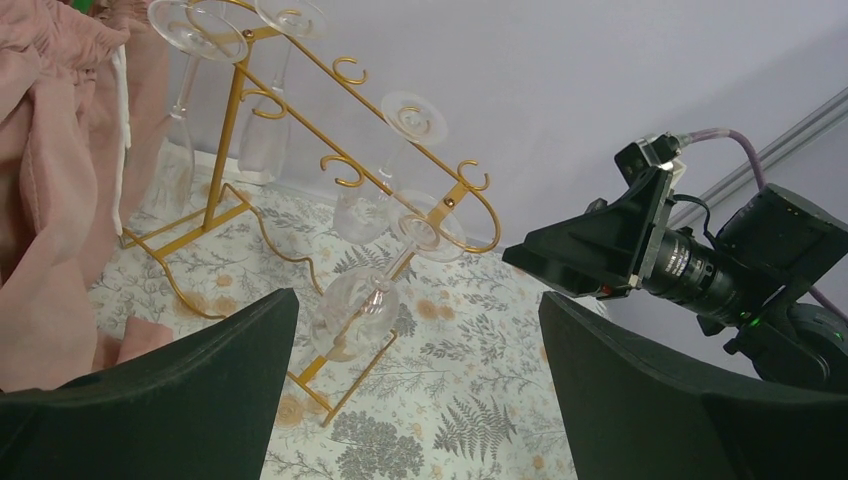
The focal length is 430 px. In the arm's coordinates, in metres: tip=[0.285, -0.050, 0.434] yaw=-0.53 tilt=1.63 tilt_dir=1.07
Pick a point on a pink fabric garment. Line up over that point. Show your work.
Pink fabric garment: at (60, 44)
Going straight down, the gripper lands: below the image
Error right in the image ≈ -0.171 m
Error up in the image ≈ 0.119 m
Image right, in the arm's axes = (cos(yaw), sin(yaw)) = (cos(-0.53), sin(-0.53)) = (0.863, -0.506)
Image up, in the arm's axes = (-sin(yaw), cos(yaw)) = (0.506, 0.863)
Move = error right × image right + error up × image up = -0.171 × (0.863, -0.506) + 0.119 × (0.506, 0.863) = (-0.087, 0.189) m
Goal = tip + move = (0.285, -0.050) + (-0.087, 0.189) = (0.198, 0.139) m
Distance to move = √((-0.087)² + 0.189²) = 0.208 m
Lined up before moving (within 0.02 m)? 0.208 ≥ 0.02, so no
